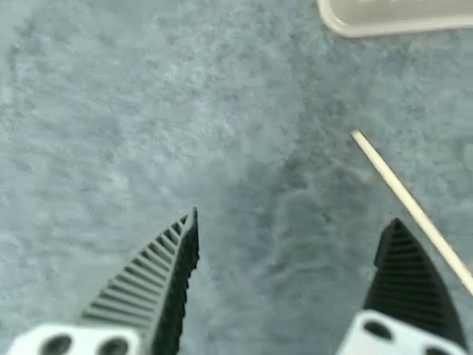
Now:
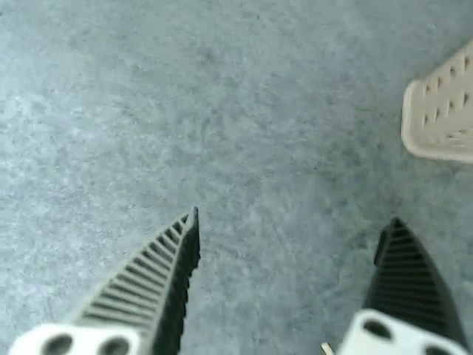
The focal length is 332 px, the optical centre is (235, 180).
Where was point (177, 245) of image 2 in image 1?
on the gripper
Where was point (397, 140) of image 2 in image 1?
[315, 21]
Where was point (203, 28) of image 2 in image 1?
out of view
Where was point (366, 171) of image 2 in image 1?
[282, 77]
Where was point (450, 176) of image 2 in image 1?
[402, 54]
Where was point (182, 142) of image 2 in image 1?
out of view
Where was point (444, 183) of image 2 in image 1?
[397, 67]
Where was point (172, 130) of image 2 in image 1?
out of view
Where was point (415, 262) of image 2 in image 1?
on the gripper
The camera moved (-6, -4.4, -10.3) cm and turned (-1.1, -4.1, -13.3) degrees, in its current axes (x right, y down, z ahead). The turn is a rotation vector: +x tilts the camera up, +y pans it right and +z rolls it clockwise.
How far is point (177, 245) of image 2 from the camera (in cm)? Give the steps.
Match in image 1: it moves with the camera, so can't triangulate
Depth by eye ≈ 10.8 cm
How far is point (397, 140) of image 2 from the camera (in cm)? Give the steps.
Match in image 1: (315, 21)
Lens distortion: small
Corrected for the turn = (315, 21) rotated by (1.1, 4.1, 13.3) degrees = (378, 35)
Parallax in y = 35 - 140 = -105 px
Pixels from centre = 35 - 180 = -145 px
Depth = (focal length · move down - pixels from centre · move ahead) / parallax = (332 · (-4.4) - (-145) · (-10.3)) / (-105) = (-1460.8 - 1493.5) / (-105) = -2954.3 / (-105) = 28.1 cm
